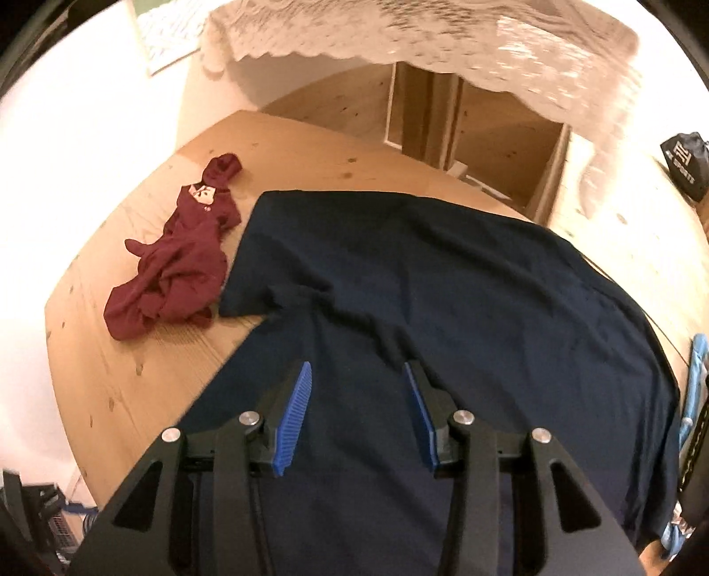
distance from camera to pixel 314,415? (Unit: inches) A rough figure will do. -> 9
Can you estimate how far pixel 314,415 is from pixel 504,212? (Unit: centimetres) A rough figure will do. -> 34
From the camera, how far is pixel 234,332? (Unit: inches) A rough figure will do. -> 11
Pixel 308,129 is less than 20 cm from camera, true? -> No.
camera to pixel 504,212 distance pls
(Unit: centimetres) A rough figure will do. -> 32
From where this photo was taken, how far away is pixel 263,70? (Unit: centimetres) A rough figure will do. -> 49
